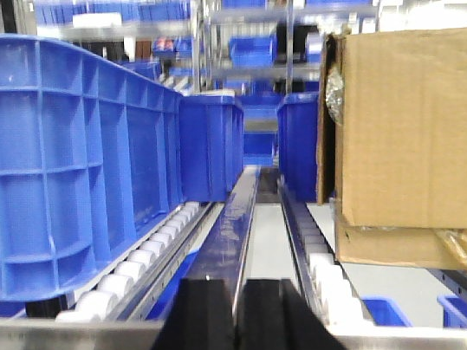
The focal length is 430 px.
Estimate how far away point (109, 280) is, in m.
0.340
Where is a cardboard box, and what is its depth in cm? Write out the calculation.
Location: (424, 136)
Edges: (424, 30), (424, 266)
Size in pixels = 266 − 30 = 236 px
Physical size ≈ 19.0 cm
Depth = focal length × physical size ÷ size in pixels = 430 × 19.0 ÷ 236 = 34.6 cm
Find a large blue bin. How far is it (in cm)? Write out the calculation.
Location: (210, 120)
Edges: (211, 95), (211, 200)
Size in pixels = 200 − 95 = 105 px
Physical size ≈ 16.9 cm
Depth = focal length × physical size ÷ size in pixels = 430 × 16.9 ÷ 105 = 69.2 cm
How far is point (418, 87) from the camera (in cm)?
33.7
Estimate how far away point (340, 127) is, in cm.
35.5
